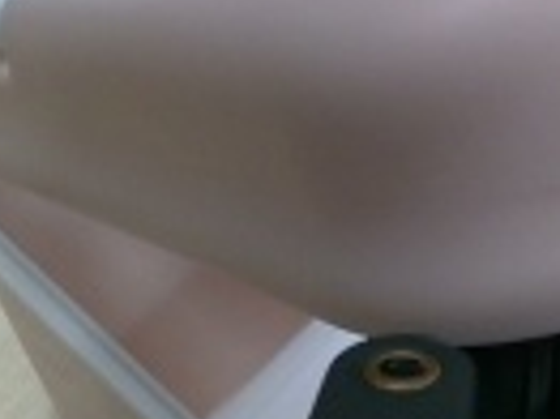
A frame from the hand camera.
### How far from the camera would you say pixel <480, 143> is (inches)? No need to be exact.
3 in

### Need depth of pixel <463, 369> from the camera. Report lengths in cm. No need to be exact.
7 cm

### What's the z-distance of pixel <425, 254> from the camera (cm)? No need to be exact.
8 cm

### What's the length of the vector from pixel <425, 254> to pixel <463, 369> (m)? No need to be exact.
0.01 m

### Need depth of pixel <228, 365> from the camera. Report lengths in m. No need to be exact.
0.28 m

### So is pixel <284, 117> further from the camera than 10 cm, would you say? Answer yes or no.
no

